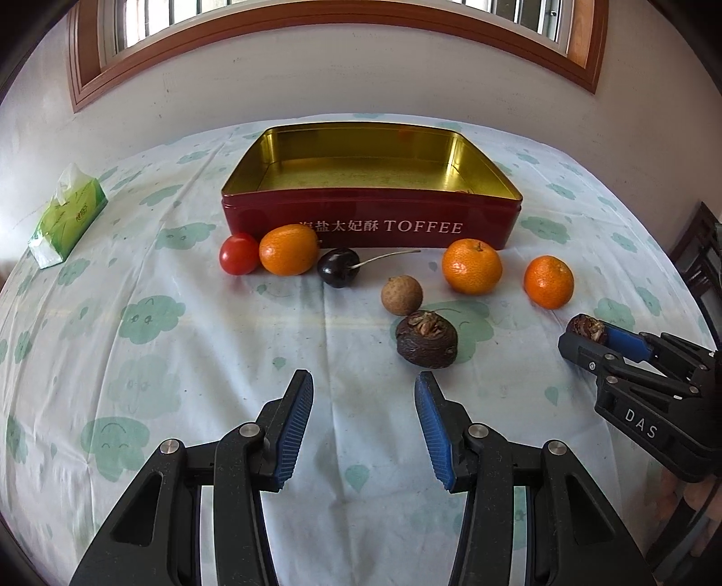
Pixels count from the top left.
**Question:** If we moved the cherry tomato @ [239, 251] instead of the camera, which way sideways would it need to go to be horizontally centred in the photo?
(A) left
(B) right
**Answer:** (B) right

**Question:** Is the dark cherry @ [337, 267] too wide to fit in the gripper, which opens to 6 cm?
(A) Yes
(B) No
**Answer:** (B) No

